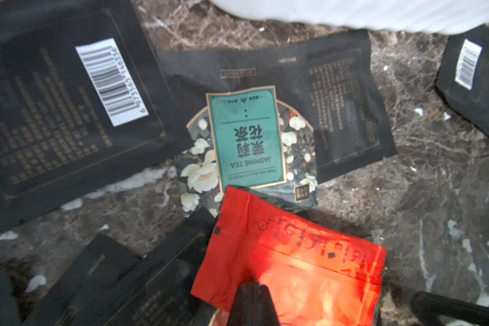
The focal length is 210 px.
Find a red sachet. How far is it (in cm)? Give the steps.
Pixel: (318, 267)
Edge pixels: (209, 242), (377, 301)
Span in pixels = √((377 − 209)² + (301 − 242)²) = 178 px
Actual span ≈ 9.7 cm
Depth = focal length × actual span ÷ span in pixels = 210 × 9.7 ÷ 178 = 11.4 cm
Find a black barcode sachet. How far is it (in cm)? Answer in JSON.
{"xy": [100, 55], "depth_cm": 9.4}
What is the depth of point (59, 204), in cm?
9.1
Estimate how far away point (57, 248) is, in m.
0.09
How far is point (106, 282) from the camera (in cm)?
9.6
